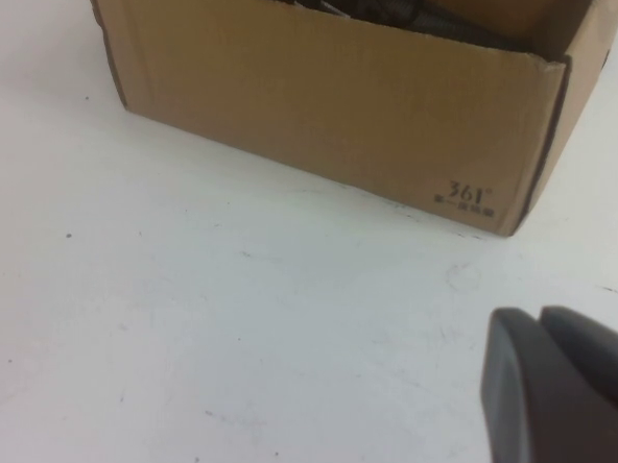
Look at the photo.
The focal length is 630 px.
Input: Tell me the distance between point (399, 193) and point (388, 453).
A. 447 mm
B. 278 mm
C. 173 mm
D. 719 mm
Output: C.
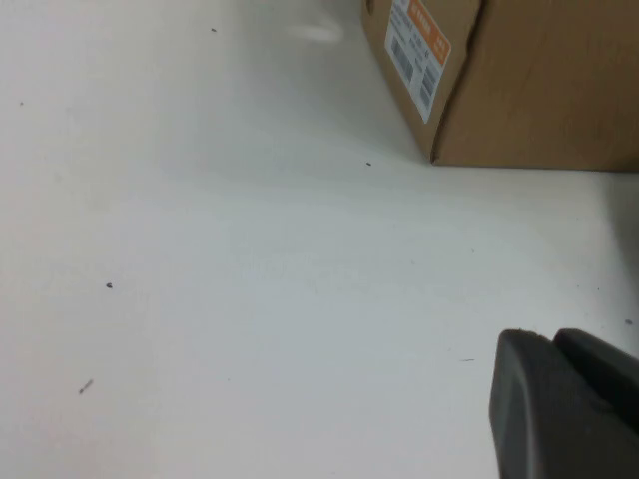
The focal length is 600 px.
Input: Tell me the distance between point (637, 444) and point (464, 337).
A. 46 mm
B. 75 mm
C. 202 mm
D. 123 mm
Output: C.
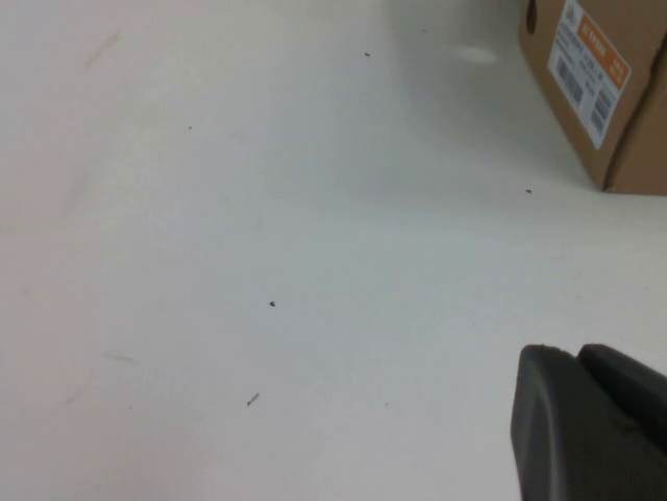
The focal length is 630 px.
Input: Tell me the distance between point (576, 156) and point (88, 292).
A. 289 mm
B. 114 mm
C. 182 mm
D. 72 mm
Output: A.
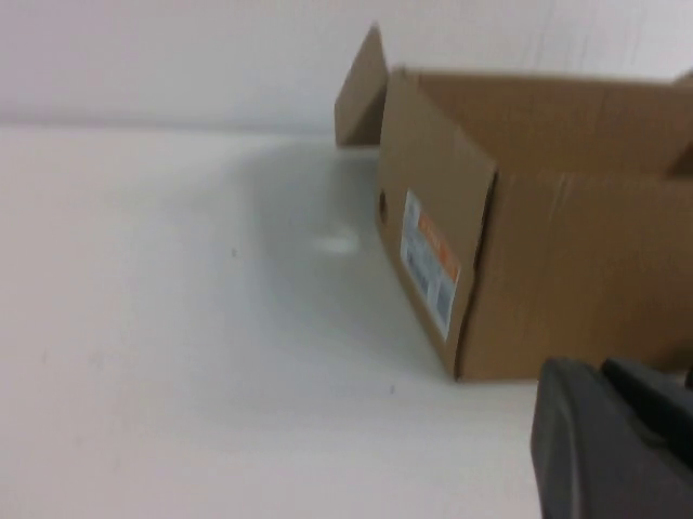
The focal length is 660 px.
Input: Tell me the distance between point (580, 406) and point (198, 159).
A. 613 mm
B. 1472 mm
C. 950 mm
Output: A.
